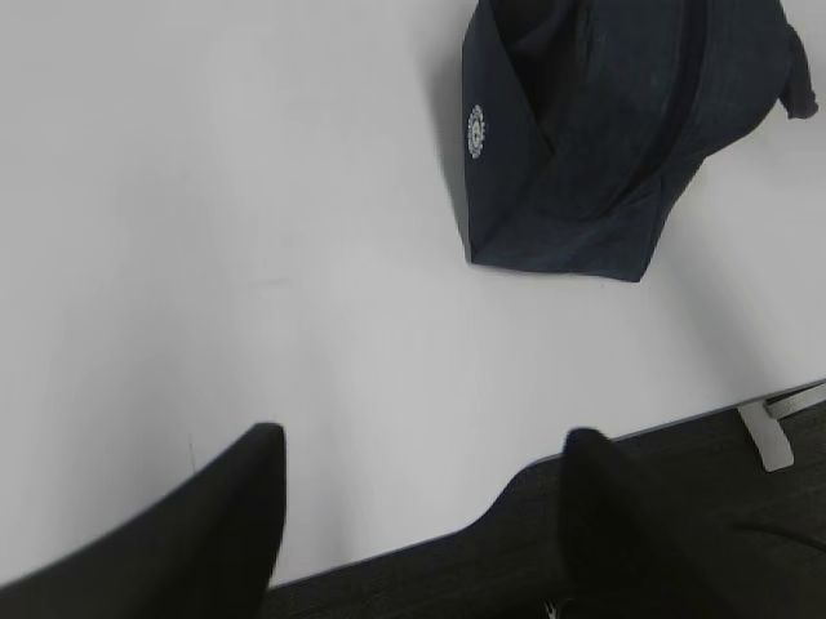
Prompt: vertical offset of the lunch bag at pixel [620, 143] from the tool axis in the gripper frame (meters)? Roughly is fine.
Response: up: 0.03 meters

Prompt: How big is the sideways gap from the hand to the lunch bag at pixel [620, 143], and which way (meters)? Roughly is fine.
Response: right: 0.10 meters

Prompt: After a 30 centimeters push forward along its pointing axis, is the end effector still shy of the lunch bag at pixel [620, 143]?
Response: no

